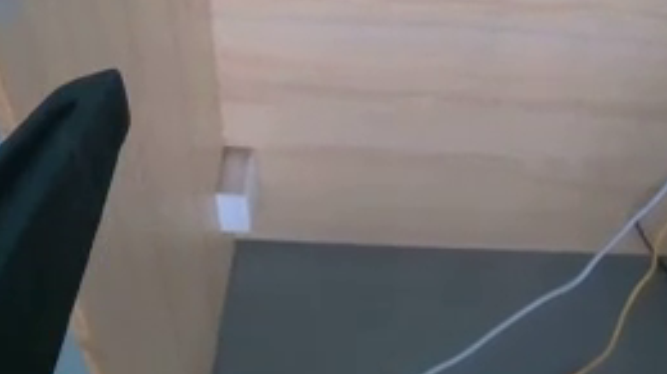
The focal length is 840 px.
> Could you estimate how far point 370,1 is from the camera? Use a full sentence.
From the lens, point 370,1 is about 3.2 feet away.
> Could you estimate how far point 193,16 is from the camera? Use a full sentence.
From the lens, point 193,16 is about 2.9 feet away.
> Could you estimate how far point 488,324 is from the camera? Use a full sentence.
From the lens, point 488,324 is about 4.0 feet away.
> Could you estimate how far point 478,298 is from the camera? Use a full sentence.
From the lens, point 478,298 is about 4.1 feet away.
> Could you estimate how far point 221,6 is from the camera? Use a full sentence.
From the lens, point 221,6 is about 3.2 feet away.
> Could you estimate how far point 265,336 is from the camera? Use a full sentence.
From the lens, point 265,336 is about 4.0 feet away.
